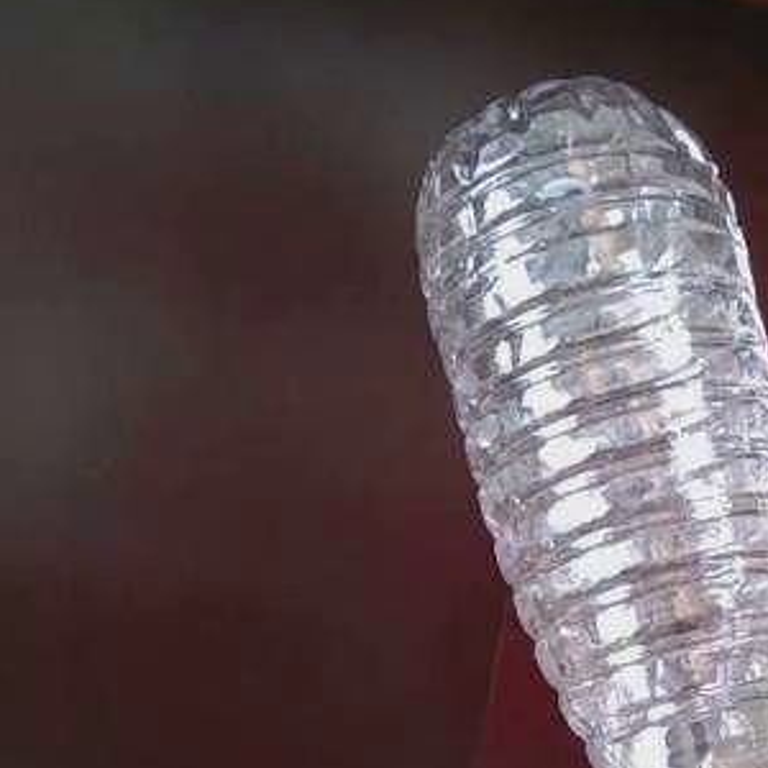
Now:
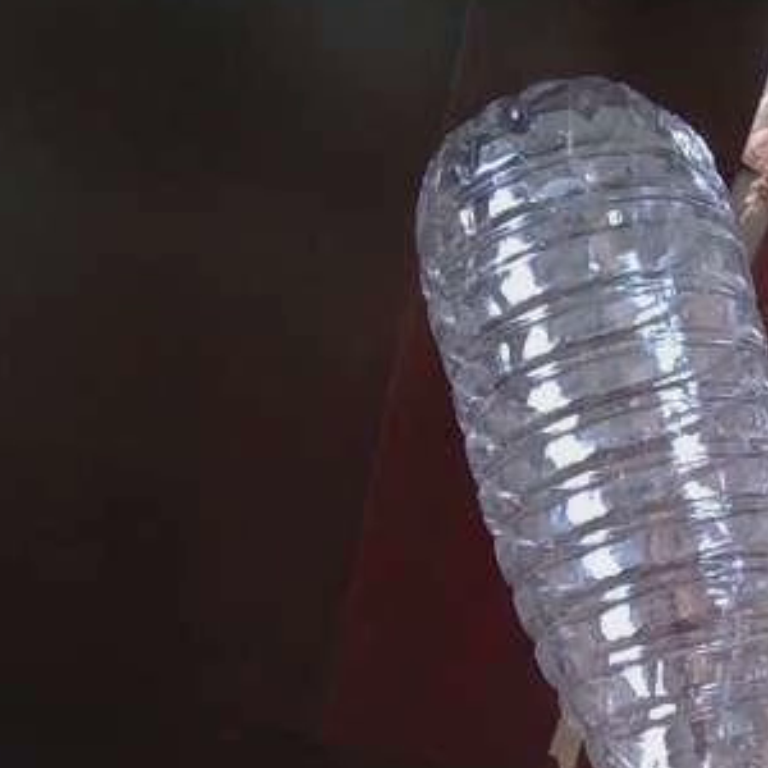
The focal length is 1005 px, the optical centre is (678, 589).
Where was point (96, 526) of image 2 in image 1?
[243, 663]
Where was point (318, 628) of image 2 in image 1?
[454, 752]
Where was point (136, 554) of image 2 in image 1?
[281, 688]
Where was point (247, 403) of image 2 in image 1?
[386, 537]
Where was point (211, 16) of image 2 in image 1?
[354, 182]
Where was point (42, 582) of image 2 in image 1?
[192, 719]
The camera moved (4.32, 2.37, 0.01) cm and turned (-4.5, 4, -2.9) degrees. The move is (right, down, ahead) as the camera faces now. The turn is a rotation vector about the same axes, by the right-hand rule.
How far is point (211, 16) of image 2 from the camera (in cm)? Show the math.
In image 1: (354, 182)
Lens distortion: too large to triangulate
Estimated depth ≈ 55.6 cm
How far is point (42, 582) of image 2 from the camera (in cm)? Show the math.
In image 1: (192, 719)
Lens distortion: too large to triangulate
Estimated depth ≈ 68.5 cm
